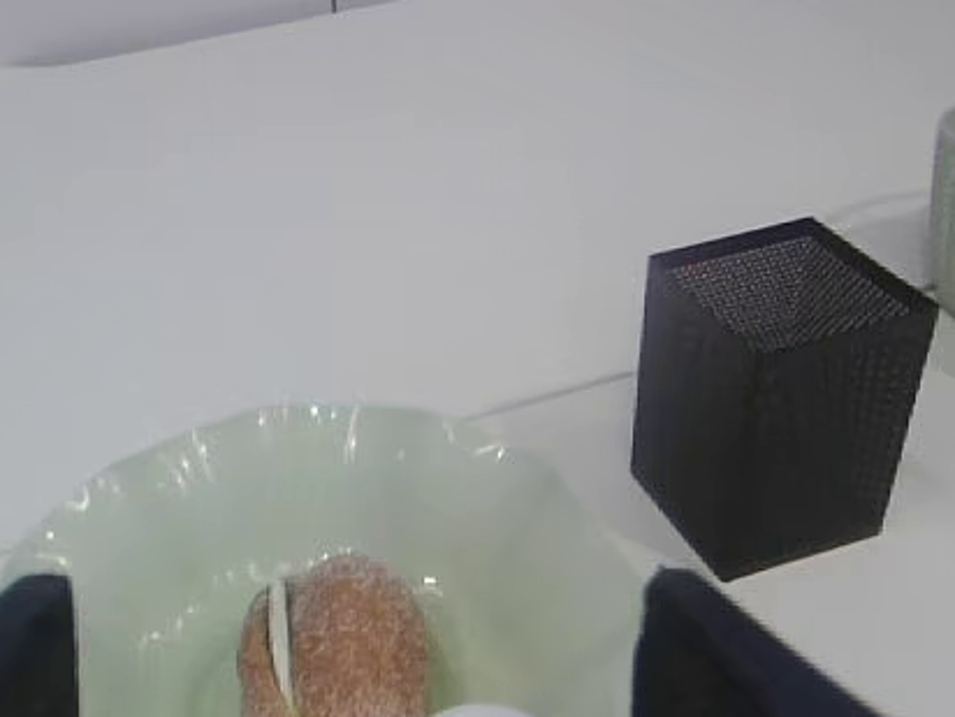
To make the centring error on the sugared bread at (x=332, y=704) worse, should the camera be rotated right or left?
=> right
Of left or right, which half of the picture contains the sugared bread at (x=332, y=704)?
=> left
